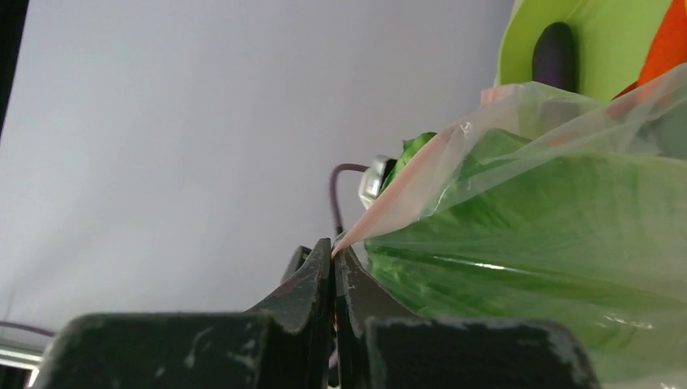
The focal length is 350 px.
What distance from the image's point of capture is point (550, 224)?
171 mm

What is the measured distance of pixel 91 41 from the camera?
0.683 metres

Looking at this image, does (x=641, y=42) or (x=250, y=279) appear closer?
(x=641, y=42)

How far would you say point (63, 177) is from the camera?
0.691m

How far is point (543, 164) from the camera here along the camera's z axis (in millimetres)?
176

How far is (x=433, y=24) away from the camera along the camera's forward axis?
734mm

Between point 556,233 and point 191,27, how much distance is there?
0.755m

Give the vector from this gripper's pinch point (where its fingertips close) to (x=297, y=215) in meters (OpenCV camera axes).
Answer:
(-0.092, 0.017, 0.582)

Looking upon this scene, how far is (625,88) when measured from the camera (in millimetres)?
349

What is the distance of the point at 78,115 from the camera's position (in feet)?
2.255

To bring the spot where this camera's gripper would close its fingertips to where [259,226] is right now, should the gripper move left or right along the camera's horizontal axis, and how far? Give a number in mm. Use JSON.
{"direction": "left", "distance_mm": 170}

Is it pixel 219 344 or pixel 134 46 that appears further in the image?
pixel 134 46

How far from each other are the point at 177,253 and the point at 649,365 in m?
0.736

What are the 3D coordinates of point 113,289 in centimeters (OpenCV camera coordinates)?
(-47.1, 19.0, 71.0)

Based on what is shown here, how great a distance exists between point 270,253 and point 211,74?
382mm

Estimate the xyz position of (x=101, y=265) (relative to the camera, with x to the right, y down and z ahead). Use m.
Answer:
(-0.493, 0.139, 0.706)

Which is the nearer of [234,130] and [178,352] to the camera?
[178,352]

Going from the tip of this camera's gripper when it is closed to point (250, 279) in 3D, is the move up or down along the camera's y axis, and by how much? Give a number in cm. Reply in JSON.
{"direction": "down", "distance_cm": 15.3}

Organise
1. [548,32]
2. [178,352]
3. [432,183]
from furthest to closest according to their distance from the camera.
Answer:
1. [548,32]
2. [432,183]
3. [178,352]

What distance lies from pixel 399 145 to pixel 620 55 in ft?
1.337

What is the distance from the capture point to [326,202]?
734mm

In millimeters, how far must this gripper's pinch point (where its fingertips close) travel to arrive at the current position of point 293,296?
62

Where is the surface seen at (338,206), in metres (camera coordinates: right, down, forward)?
(-0.011, 0.019, 0.733)

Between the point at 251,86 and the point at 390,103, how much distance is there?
28.7 cm

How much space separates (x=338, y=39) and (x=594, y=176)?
638mm

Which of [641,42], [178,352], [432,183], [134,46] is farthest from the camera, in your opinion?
[134,46]

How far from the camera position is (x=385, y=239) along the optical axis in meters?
0.150
